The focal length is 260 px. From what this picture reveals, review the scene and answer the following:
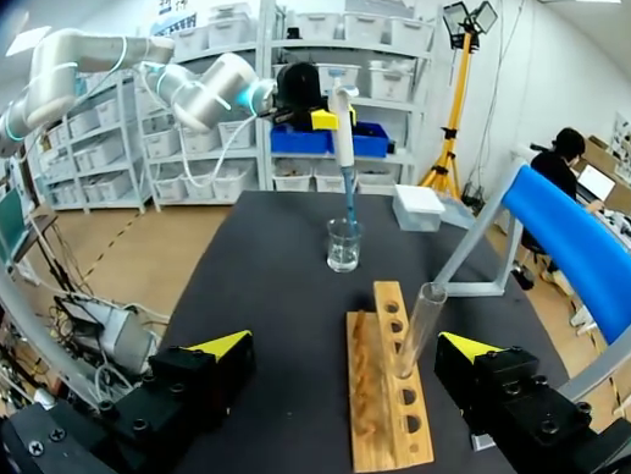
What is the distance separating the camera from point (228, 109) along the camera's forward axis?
461 millimetres

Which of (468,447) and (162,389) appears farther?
(468,447)

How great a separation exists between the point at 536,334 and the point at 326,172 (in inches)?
76.18

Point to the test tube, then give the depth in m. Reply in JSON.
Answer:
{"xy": [419, 325], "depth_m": 0.175}

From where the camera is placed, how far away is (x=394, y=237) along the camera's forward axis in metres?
0.574

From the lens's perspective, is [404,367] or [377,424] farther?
[377,424]

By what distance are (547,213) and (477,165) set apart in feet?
8.222

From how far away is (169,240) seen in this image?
1.863 m

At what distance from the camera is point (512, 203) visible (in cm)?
27.7

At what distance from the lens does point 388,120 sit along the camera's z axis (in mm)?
2121

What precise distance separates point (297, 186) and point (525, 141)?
2465 millimetres

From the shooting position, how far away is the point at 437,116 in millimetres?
1981

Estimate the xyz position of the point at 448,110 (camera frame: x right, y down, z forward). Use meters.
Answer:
(1.182, -1.184, 1.934)

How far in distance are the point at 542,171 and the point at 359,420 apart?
1668 millimetres

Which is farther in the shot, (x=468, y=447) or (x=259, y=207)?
(x=259, y=207)

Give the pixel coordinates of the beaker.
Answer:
(344,247)

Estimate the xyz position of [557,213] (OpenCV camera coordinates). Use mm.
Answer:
(270, -30, 194)

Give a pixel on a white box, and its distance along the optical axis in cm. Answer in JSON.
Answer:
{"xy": [419, 205], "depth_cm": 56.9}

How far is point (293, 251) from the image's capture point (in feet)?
1.760

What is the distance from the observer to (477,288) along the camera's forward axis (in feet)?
1.356
